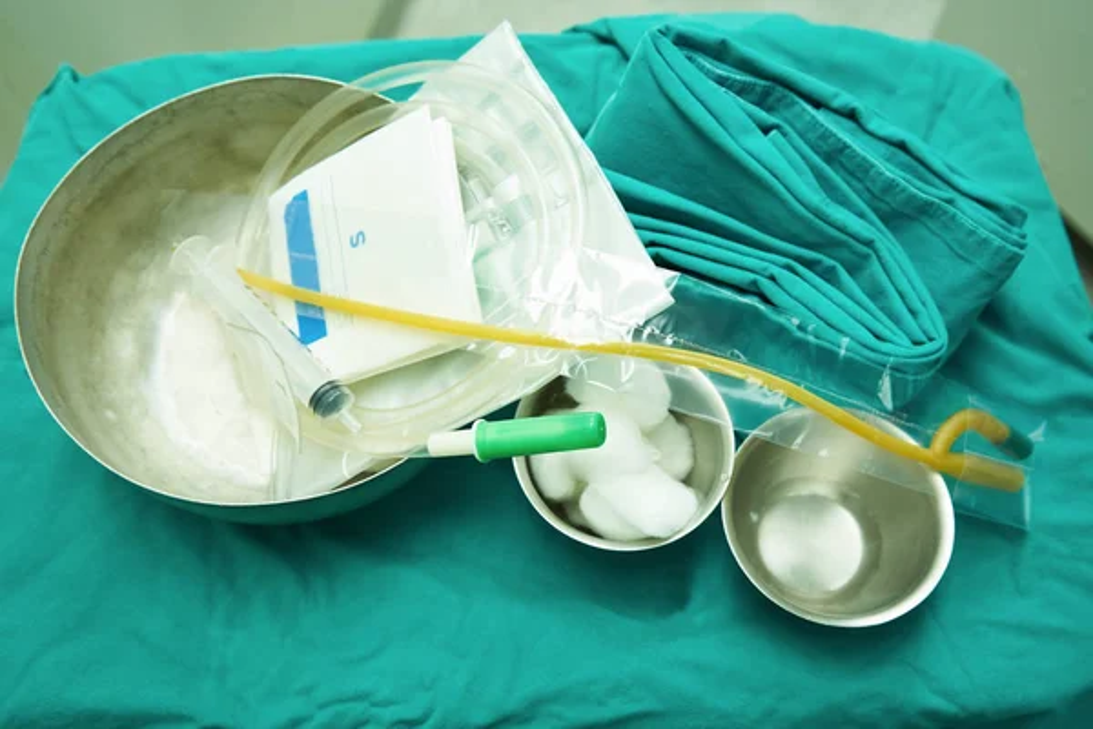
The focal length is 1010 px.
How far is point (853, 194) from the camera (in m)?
0.508
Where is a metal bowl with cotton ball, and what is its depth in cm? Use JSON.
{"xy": [633, 458], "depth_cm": 46.3}
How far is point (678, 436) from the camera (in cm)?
49.0
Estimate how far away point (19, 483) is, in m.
0.502
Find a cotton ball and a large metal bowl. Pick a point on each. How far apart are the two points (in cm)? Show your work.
Cotton ball: pixel (647, 502), depth ≈ 45.5 cm
Large metal bowl: pixel (133, 279), depth ≈ 53.6 cm
Gap across the image ≈ 28.6 cm
Depth gap = 53.6 − 45.5 = 8.1 cm
Total distance = √(gap across the image² + depth gap²) = √(28.6² + 8.1²) = 29.7 cm
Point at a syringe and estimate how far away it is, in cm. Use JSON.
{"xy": [265, 325], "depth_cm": 48.5}
